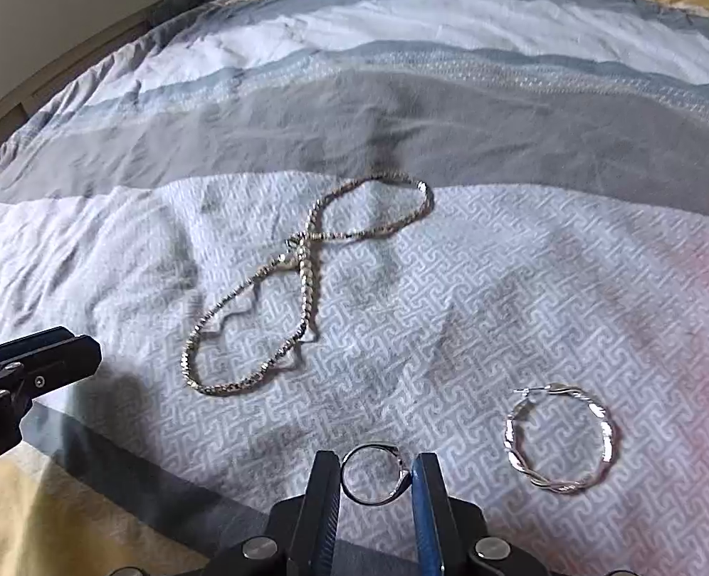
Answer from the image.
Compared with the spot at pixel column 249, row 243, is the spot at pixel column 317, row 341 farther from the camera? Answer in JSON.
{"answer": false}
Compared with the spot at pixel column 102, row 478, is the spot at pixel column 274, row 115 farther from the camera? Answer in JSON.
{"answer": true}
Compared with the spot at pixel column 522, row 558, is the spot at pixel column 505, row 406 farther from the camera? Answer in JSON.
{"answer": true}
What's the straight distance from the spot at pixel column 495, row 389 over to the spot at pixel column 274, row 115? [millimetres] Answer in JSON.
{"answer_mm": 281}
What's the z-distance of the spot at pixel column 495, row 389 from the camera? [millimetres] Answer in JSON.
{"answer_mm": 146}
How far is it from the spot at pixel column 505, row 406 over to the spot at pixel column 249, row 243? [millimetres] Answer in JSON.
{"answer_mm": 151}
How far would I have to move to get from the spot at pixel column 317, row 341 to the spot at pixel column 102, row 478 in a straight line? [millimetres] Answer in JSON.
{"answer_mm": 109}
